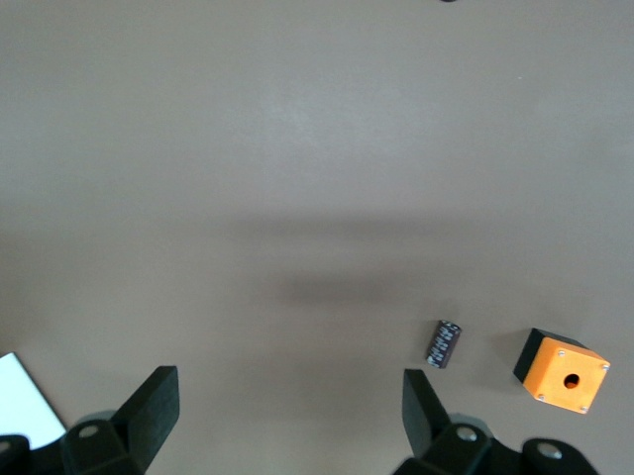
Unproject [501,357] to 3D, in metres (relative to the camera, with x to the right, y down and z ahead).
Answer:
(0.265, 0.173, 0.553)

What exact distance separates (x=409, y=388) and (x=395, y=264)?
0.400m

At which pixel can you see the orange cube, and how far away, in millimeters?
(562,369), 485 millimeters

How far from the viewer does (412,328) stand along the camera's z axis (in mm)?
548

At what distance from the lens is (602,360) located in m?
0.485

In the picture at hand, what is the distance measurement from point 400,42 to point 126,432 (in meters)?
0.502

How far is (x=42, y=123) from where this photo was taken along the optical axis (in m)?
0.511

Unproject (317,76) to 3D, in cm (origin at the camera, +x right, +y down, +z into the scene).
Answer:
(-0.3, -20.8, 48.9)

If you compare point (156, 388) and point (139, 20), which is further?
point (139, 20)

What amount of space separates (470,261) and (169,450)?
0.543 m

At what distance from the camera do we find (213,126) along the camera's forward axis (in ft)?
1.655

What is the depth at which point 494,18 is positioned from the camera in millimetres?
469

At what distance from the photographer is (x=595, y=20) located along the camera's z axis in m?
0.467

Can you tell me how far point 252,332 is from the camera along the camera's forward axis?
55.7 cm

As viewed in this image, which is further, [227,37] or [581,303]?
[581,303]

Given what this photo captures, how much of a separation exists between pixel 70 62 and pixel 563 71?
24.88 inches

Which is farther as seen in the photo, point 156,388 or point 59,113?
point 59,113

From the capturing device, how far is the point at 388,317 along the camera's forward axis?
0.546 metres
